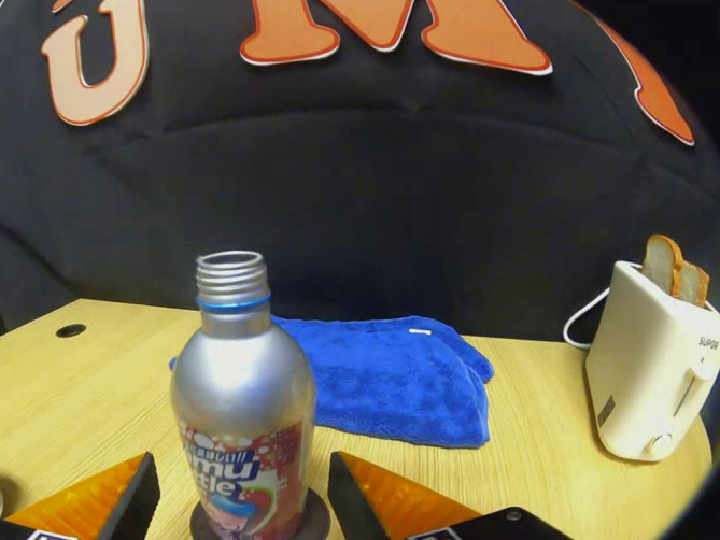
Q1. Camera distance of pixel x=202, y=85? Round it.
A1. Estimated at 31 cm.

Q2. How much distance separates the camera from pixel x=132, y=418? Round it.
A2. 21 cm from the camera.

Q3. Determine whether pixel x=367, y=344 or pixel x=17, y=505 is closer to the camera.
A3. Pixel x=17, y=505, I think.

Q4. Give me the range from the camera to pixel x=115, y=139. Round it.
A4. The depth is 35 cm.

Q5. I'm trying to tell which is farther from the camera, pixel x=169, y=380 or pixel x=434, y=325.
A5. Farther: pixel x=434, y=325

